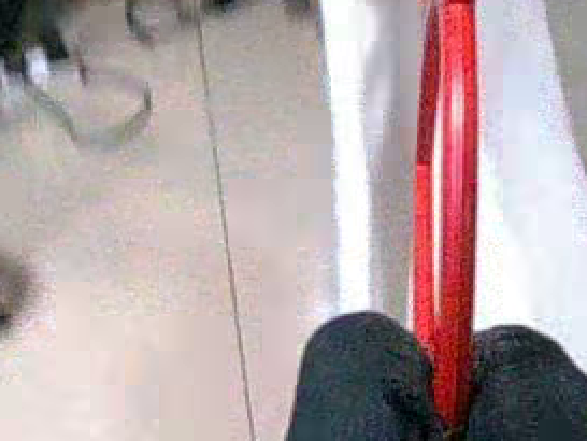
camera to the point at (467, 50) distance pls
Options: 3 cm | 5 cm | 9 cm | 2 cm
9 cm
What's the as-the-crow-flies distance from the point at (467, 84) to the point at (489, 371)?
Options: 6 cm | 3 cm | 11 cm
3 cm
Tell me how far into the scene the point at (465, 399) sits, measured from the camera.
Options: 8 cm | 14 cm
8 cm
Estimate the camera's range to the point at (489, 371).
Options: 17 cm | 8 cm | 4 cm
8 cm
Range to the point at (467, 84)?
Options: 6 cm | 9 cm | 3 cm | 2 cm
9 cm
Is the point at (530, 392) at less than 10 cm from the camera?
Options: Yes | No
Yes
